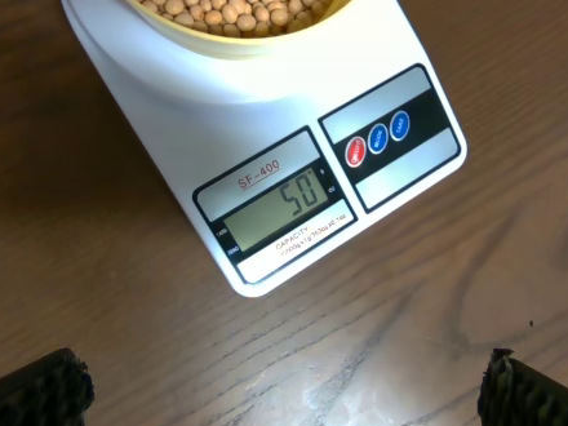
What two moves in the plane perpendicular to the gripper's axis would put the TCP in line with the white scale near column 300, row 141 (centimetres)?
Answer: right 0.5; up 2.1
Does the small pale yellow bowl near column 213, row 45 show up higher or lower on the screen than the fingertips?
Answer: higher
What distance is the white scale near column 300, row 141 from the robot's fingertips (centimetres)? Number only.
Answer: 13.9
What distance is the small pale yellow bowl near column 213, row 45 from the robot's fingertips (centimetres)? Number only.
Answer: 12.7
